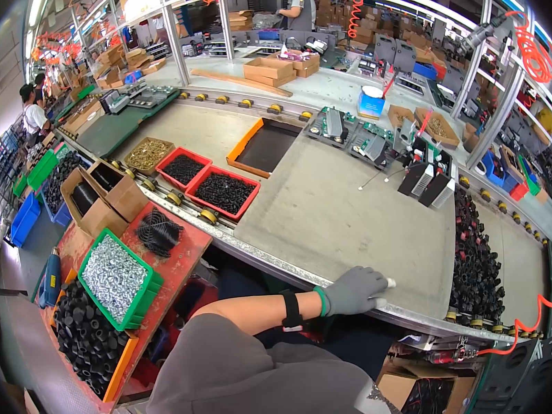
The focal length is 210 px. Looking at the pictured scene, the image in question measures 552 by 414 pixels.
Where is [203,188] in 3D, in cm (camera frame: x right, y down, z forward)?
(-21.4, -5.5, 60.3)

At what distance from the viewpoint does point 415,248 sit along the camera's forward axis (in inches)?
17.71

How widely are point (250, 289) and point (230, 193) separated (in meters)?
0.320

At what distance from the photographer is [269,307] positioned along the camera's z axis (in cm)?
32.9

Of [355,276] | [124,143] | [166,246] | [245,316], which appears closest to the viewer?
[245,316]

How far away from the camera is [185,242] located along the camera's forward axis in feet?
1.610

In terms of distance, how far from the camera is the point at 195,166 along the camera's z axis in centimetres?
68.9

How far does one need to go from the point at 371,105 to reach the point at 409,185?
37.5 centimetres

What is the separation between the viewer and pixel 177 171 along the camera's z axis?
68.0cm

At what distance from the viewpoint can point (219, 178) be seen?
0.621 metres

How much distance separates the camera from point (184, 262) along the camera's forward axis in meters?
0.465

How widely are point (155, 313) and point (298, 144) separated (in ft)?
2.107

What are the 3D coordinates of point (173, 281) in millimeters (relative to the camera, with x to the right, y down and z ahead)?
(-242, 179, 439)

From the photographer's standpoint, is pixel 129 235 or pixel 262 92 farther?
pixel 262 92

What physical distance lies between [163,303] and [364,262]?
18.79 inches

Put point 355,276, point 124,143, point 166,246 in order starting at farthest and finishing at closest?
1. point 124,143
2. point 166,246
3. point 355,276

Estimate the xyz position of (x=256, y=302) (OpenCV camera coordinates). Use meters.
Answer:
(-0.033, 0.163, 0.335)

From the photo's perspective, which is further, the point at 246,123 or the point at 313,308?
the point at 246,123

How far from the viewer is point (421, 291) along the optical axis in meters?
0.389

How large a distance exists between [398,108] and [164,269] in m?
1.037

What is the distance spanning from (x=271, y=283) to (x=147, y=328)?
431 mm

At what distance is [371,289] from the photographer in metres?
0.351

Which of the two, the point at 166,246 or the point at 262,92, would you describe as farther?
the point at 262,92
